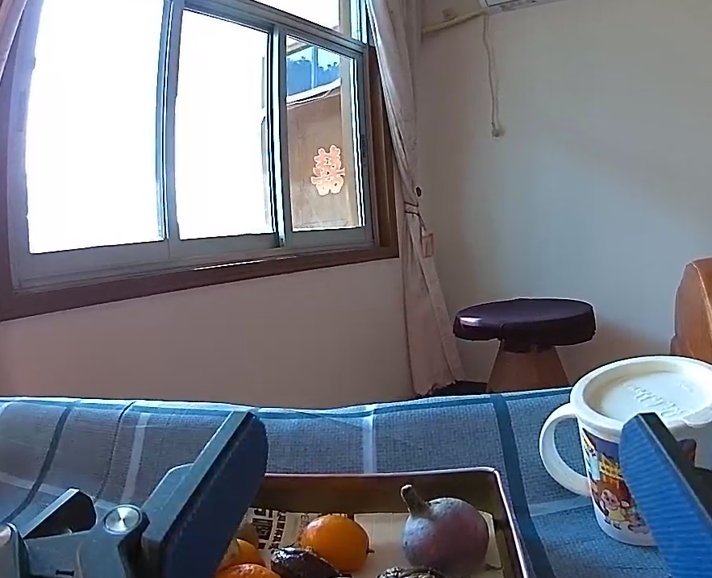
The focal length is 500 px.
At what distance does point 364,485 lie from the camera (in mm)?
311

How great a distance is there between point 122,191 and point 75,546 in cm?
156.6

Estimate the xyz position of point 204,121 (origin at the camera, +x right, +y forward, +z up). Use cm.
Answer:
(-57.0, 168.3, 60.0)

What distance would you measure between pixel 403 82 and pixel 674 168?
4.503 feet

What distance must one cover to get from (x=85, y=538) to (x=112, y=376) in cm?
141.2

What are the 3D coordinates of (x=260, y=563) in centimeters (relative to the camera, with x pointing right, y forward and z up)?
(-6.0, 25.0, -15.6)

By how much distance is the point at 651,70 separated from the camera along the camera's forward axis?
6.146ft

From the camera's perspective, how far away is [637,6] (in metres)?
1.850

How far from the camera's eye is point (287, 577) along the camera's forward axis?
228 millimetres

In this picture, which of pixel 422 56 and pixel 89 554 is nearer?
pixel 89 554

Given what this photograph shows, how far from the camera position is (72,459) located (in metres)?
0.391

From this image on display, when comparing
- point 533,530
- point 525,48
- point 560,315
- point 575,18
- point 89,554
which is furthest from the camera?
point 525,48

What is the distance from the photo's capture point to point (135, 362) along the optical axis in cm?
136.5

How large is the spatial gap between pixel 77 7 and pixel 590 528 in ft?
5.771

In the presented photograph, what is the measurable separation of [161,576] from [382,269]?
90.56 inches

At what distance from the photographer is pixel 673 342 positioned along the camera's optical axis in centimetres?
170.4

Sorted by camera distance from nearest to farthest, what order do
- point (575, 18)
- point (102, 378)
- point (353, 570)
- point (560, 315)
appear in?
point (353, 570) < point (102, 378) < point (560, 315) < point (575, 18)

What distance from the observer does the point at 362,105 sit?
2.318 meters

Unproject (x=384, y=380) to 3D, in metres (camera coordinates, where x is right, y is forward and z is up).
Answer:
(0.129, 2.340, -0.434)

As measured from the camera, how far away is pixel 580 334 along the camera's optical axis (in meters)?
1.842

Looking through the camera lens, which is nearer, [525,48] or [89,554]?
[89,554]

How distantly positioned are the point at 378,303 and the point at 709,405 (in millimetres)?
2116

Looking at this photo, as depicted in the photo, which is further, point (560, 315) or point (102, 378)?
point (560, 315)
